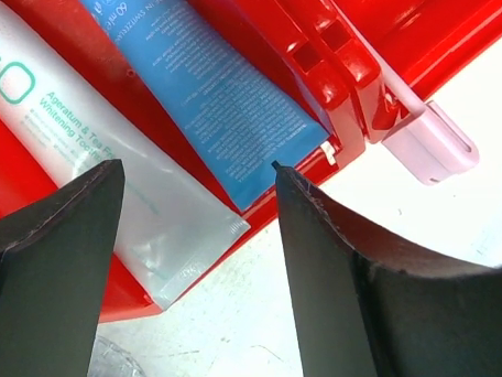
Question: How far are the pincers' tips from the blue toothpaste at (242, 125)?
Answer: 0.03 m

